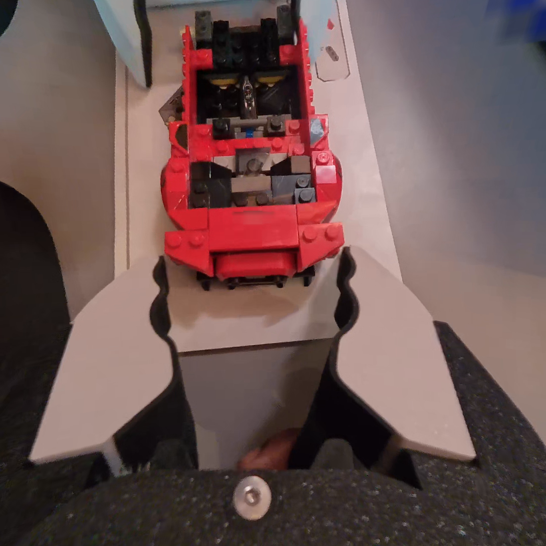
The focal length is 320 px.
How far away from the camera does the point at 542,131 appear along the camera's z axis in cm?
16.8

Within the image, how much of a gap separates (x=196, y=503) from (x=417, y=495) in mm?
34

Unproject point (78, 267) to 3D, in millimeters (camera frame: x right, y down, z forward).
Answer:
(-91, -3, 144)

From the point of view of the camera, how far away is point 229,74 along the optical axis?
152 mm

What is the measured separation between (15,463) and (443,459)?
0.254ft

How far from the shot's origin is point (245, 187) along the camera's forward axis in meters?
0.129

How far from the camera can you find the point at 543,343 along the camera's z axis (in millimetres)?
144

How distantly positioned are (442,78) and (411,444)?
0.185 m

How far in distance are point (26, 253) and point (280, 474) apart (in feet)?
0.456

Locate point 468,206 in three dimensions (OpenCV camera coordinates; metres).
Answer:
(0.091, -0.032, 0.158)

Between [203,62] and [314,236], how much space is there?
0.101 m

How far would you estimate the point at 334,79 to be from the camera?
6.76 inches

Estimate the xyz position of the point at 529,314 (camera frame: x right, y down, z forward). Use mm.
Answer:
(110, 18, 146)

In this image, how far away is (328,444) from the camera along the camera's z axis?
0.060m

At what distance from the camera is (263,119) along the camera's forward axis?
0.148 m

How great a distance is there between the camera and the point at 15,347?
11.8 cm

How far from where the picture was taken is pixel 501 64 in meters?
0.176

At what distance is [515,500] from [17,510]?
3.18 inches
